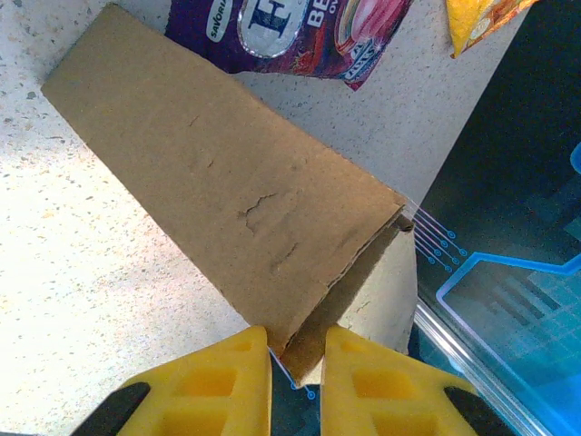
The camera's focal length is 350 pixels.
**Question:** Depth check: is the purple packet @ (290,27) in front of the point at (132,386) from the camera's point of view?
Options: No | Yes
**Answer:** No

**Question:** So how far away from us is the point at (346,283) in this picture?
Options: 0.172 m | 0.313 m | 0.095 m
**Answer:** 0.095 m

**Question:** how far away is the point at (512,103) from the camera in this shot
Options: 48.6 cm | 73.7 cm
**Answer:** 48.6 cm

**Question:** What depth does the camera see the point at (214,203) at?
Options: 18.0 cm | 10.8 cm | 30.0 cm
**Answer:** 10.8 cm

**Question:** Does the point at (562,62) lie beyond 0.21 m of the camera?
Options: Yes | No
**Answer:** Yes

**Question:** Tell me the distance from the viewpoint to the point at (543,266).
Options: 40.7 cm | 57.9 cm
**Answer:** 57.9 cm

